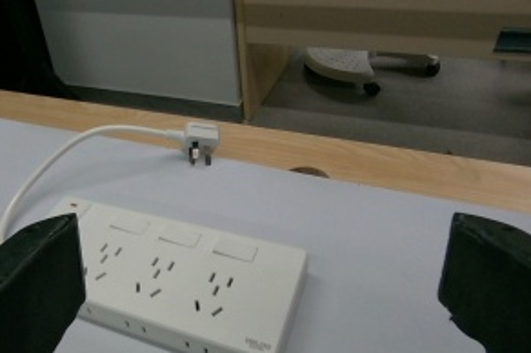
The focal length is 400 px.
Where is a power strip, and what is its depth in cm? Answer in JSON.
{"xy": [193, 288], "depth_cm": 25.9}
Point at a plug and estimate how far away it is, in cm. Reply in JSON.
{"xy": [202, 133], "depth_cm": 39.1}
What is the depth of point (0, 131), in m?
0.49
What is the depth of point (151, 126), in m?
0.51
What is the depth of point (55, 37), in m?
1.72
